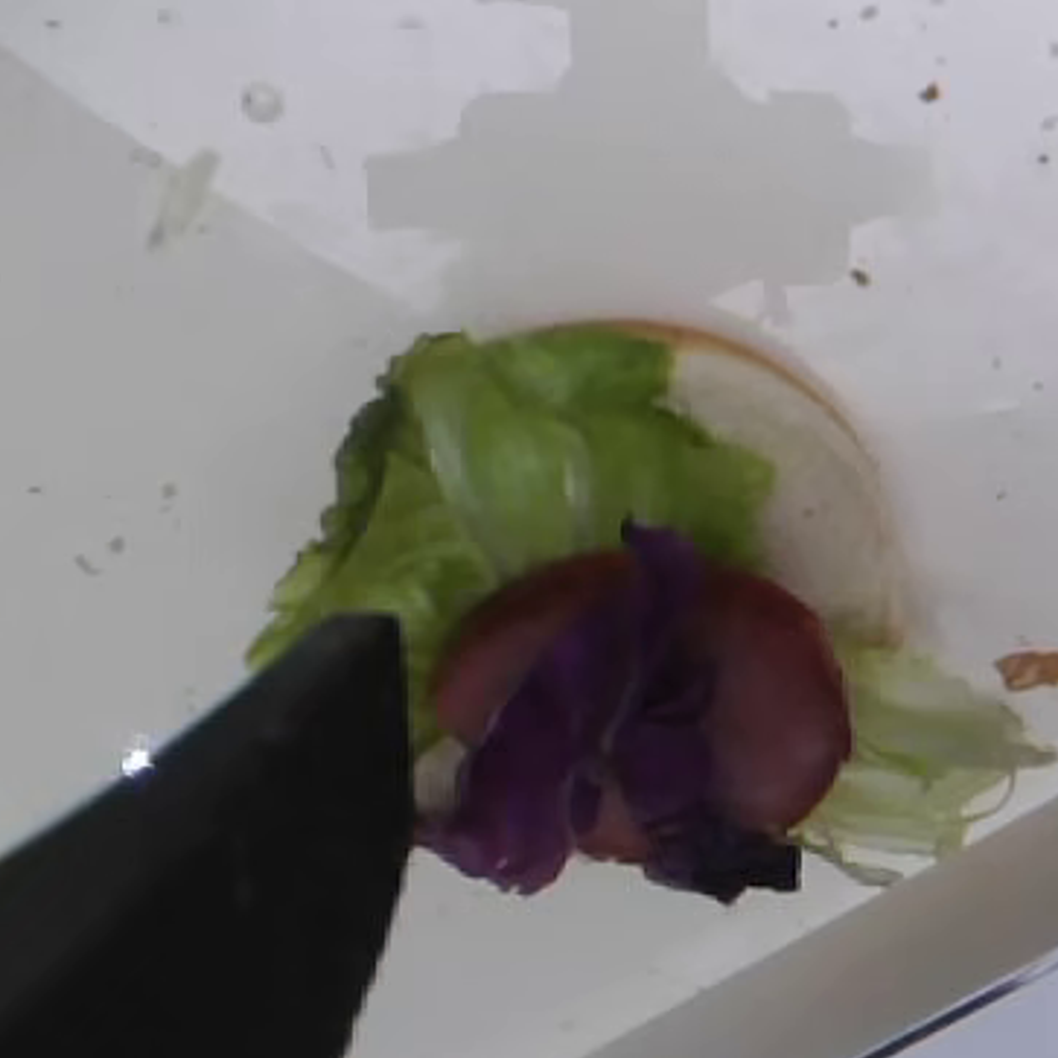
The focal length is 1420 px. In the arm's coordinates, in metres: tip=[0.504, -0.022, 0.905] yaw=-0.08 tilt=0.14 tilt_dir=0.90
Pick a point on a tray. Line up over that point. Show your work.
Tray: at (263, 68)
Going straight down, the gripper lands at: (693, 411)
Offset right in the picture ~ -0.061 m
Offset up in the picture ~ 0.049 m
Picture right, in the arm's axes = (cos(yaw), sin(yaw)) = (cos(-0.08), sin(-0.08)) = (0.997, -0.080)
Picture up, in the arm's axes = (-sin(yaw), cos(yaw)) = (0.080, 0.997)
Move = offset right * picture right + offset up * picture up = -0.061 * (0.997, -0.080) + 0.049 * (0.080, 0.997) = (-0.057, 0.054) m
Goal = tip + move = (0.504, -0.022) + (-0.057, 0.054) = (0.447, 0.032) m
Length of the move = sqrt((-0.057)**2 + 0.054**2) = 0.079 m
Lined up to begin with (within 0.02 m)? 0.079 >= 0.02, so no
